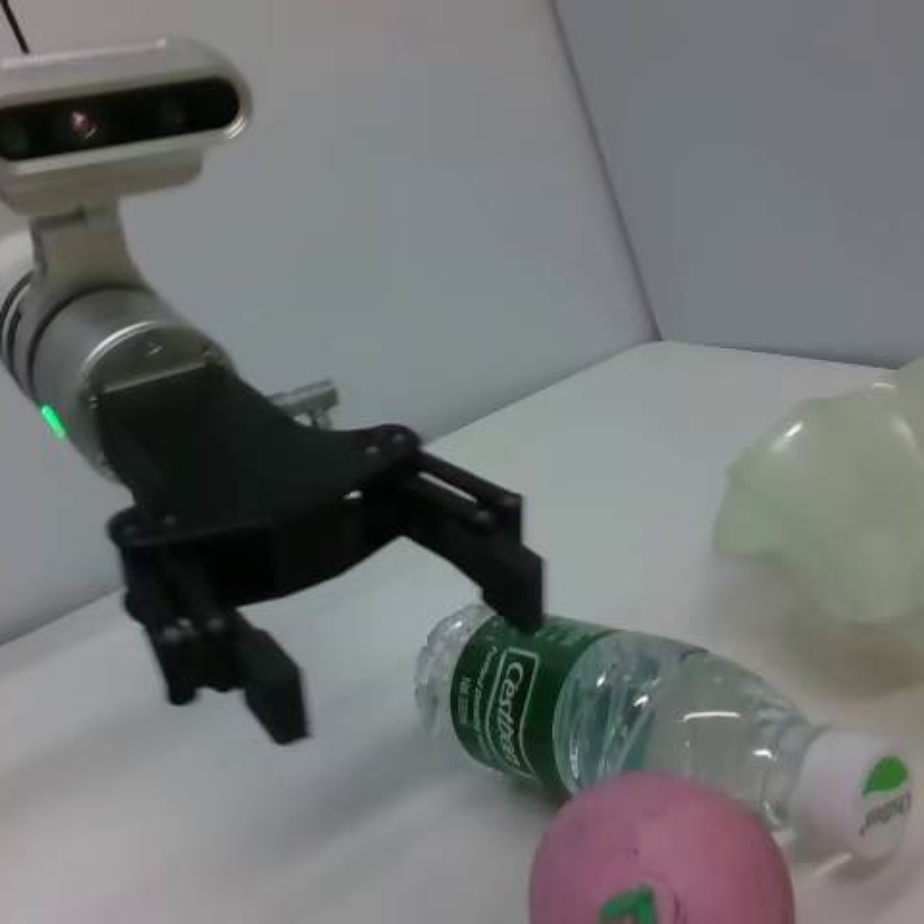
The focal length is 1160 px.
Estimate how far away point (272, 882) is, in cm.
43.0
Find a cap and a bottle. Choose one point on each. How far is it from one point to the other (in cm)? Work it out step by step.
Cap: pixel (853, 788), depth ≈ 30.5 cm
Bottle: pixel (566, 707), depth ≈ 37.0 cm
Difference in the image plane ≈ 6.5 cm
Depth difference = 37.0 - 30.5 = 6.5 cm
Straight-line distance = √(difference in the image plane² + depth difference²) = √(6.5² + 6.5²) = 9.2 cm
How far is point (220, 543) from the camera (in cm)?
27.9
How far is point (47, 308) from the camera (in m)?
0.363
